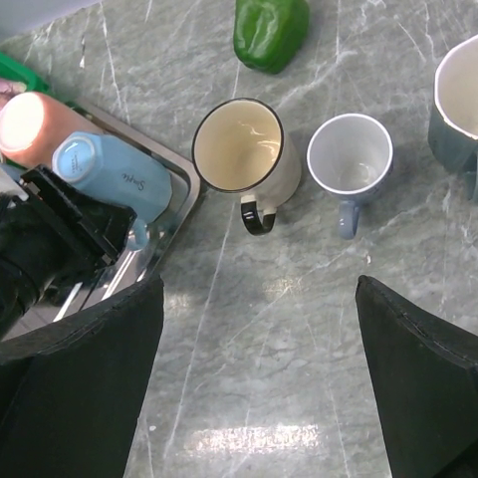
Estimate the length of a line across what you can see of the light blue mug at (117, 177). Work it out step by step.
Physical size ≈ 12.0 cm
Edges: (74, 133), (156, 217)
Size in pixels = √((156 − 74)² + (217 − 133)²) = 117 px
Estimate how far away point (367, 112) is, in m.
0.41
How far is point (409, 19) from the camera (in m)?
0.41
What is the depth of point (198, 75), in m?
0.48
